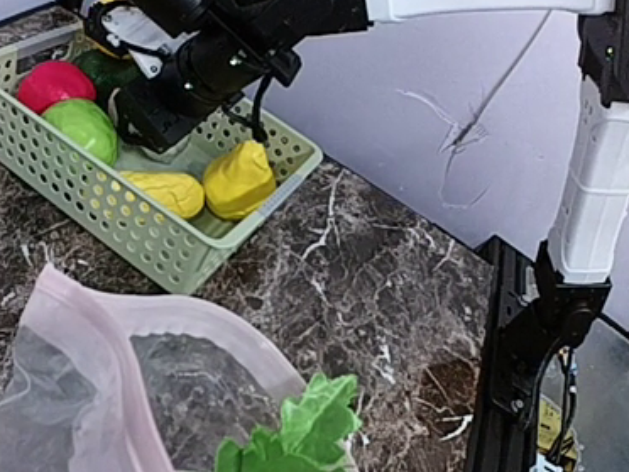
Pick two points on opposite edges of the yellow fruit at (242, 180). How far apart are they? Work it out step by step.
Real size: about 6.8 cm
Opposite edges: (207, 202), (268, 165)
Size in pixels = sqrt((268 - 207)^2 + (202 - 165)^2) = 71 px
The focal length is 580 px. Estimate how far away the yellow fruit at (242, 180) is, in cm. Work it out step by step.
Distance from the camera = focal length * real size / size in pixels = 580 * 6.8 / 71 = 55.5 cm
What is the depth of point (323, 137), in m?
0.807
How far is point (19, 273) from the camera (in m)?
0.438
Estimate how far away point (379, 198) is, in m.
0.715
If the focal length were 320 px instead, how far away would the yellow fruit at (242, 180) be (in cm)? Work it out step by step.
Distance from the camera = focal length * real size / size in pixels = 320 * 6.8 / 71 = 30.6 cm
